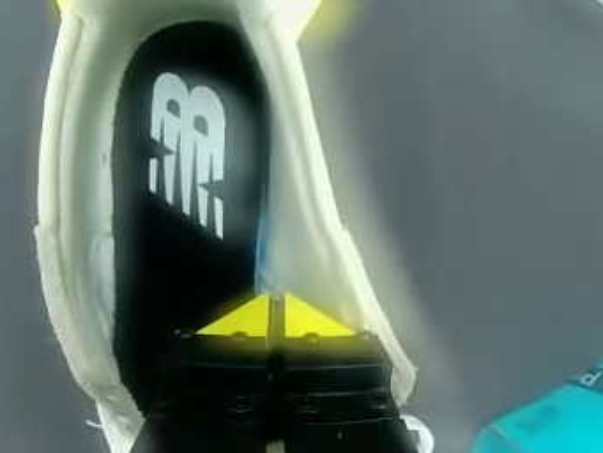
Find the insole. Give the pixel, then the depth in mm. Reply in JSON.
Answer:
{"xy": [191, 176], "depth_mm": 130}

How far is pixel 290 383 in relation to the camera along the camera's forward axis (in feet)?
0.28

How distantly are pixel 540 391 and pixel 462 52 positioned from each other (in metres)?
0.30

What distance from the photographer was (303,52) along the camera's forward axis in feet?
0.56

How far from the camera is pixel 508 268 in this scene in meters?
0.23

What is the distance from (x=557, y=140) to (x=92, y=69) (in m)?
0.30

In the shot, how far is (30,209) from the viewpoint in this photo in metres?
0.15

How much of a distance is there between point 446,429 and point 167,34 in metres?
0.31

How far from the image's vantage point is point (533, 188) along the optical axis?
0.751 ft

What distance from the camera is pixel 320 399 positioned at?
0.08 meters

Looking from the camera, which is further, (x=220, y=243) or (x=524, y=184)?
(x=524, y=184)

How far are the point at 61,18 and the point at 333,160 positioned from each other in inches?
6.29

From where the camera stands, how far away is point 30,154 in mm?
145

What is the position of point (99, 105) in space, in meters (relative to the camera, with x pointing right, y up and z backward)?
(-0.067, 0.038, -0.105)

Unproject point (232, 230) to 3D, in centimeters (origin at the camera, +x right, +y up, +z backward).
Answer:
(-2.5, -0.2, -13.7)

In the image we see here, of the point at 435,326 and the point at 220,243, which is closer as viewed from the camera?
the point at 220,243

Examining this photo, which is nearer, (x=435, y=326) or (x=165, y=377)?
(x=165, y=377)

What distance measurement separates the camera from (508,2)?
20.5cm
